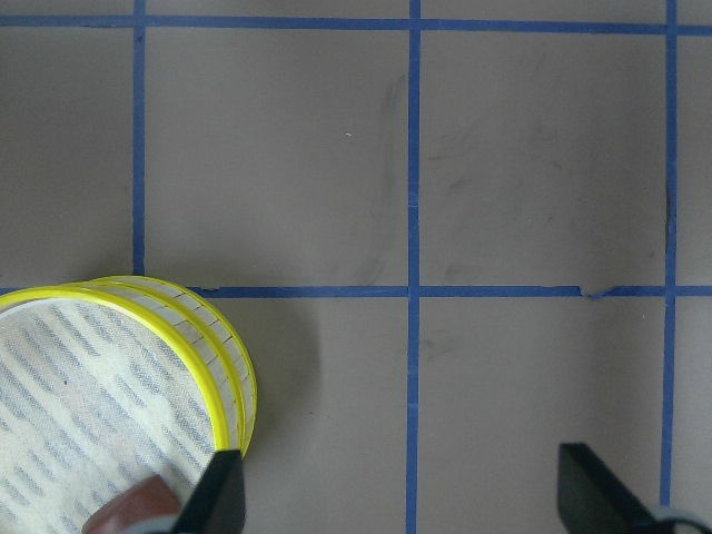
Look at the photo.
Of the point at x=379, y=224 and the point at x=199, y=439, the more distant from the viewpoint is the point at x=379, y=224.
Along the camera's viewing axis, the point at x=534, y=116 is 46.2 centimeters out.
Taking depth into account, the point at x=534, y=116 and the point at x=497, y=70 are 5.2 centimeters apart.
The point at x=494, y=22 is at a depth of 45.9 centimeters.
